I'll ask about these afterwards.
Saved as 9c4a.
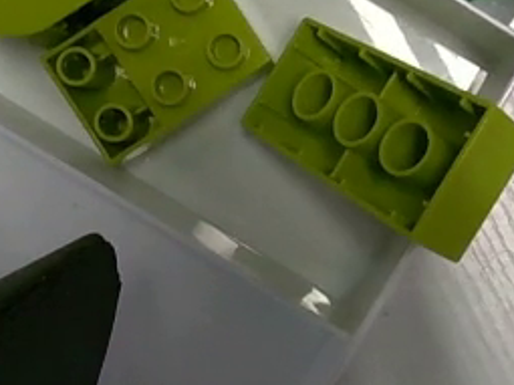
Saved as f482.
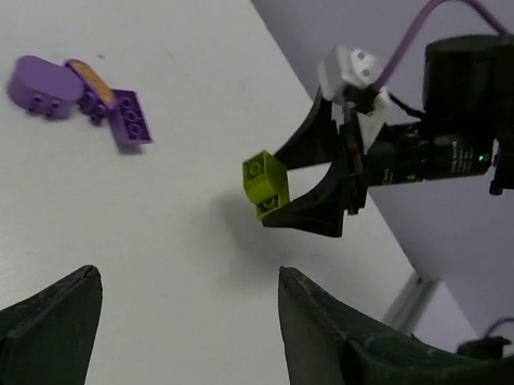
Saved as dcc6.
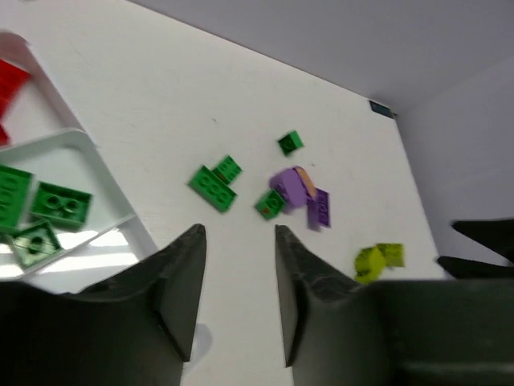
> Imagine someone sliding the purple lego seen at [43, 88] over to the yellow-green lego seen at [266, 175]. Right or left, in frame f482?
right
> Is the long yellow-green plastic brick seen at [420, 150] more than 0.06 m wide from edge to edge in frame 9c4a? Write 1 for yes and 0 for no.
0
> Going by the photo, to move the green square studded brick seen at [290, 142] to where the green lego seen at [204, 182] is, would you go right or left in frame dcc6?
left
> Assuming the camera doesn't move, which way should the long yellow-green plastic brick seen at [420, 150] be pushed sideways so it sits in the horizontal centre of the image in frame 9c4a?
left
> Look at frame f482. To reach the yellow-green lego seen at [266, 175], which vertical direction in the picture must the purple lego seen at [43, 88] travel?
down
